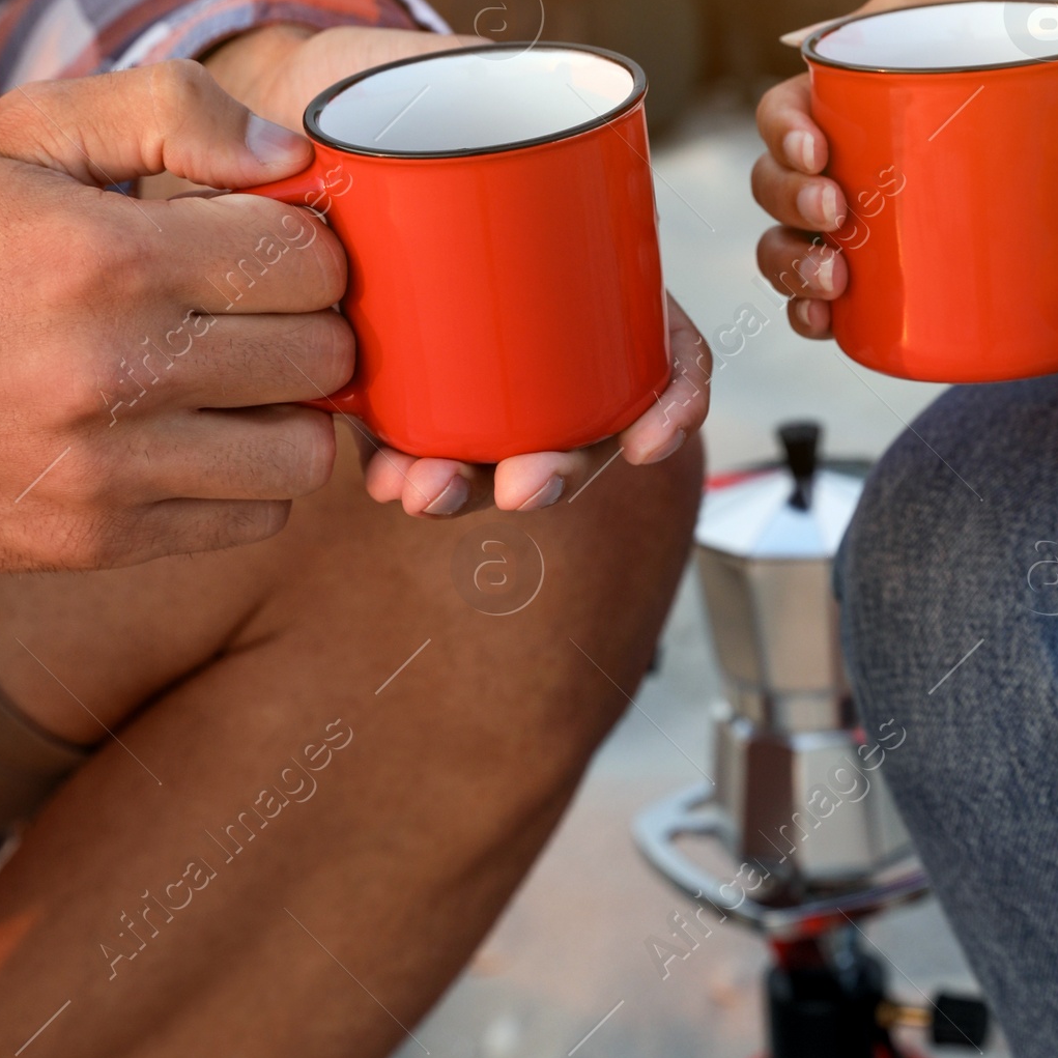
Q: Work out how long the silver coffee pot is. I need it in inches.
A: Approx. 6.1 in
Q: Estimate depth: the silver coffee pot. I need it in inches.
A: Approx. 40.6 in
